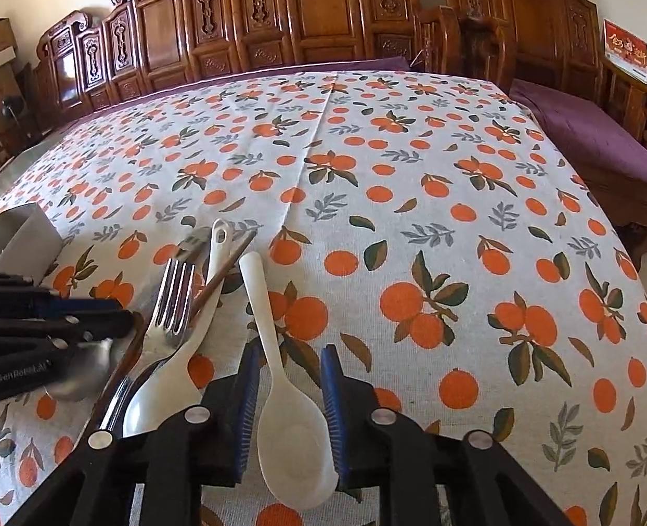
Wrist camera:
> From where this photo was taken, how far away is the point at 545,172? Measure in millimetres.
approximately 264 millimetres
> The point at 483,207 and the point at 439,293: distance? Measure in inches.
approximately 3.9 inches
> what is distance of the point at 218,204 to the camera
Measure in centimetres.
approximately 25.8 centimetres
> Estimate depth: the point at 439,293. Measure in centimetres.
approximately 18.0 centimetres
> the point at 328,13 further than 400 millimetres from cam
yes
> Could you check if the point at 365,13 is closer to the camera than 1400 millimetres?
yes
